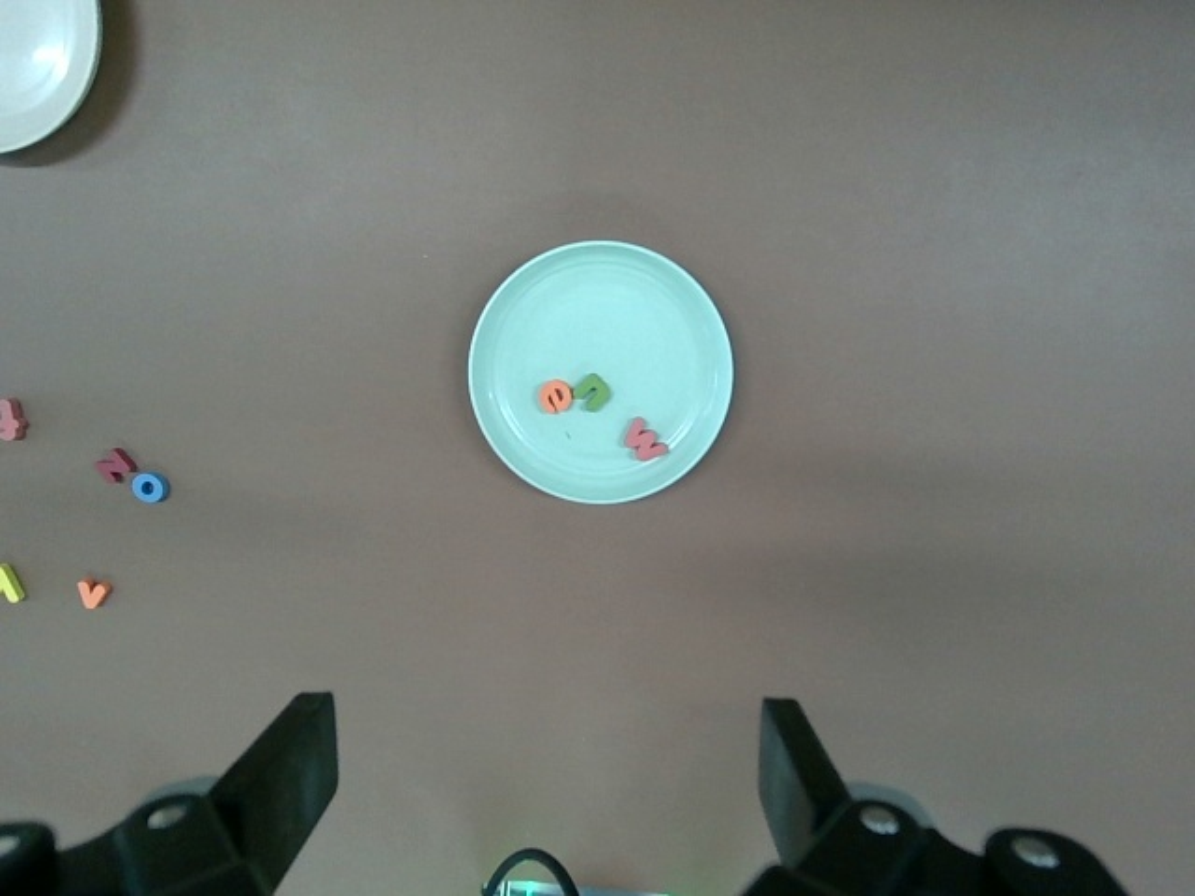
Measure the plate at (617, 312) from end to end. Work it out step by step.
Actual size ≈ 19.8 cm
Edges: (469, 372), (732, 372)
Apparent size = 732 - 469 = 263 px
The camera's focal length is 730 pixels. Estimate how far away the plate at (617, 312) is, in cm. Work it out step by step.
Distance from the camera = focal length × actual size / apparent size = 730 × 19.8 / 263 = 55.0 cm
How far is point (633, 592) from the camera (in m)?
0.61
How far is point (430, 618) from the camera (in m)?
0.62
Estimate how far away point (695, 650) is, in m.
0.62
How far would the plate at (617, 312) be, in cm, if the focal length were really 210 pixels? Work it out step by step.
Distance from the camera = focal length × actual size / apparent size = 210 × 19.8 / 263 = 15.8 cm
